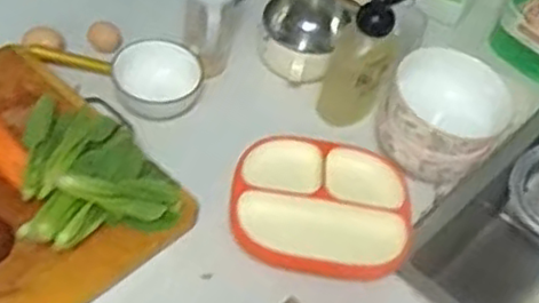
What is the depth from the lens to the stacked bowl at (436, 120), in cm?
90.2
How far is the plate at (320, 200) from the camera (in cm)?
87.9
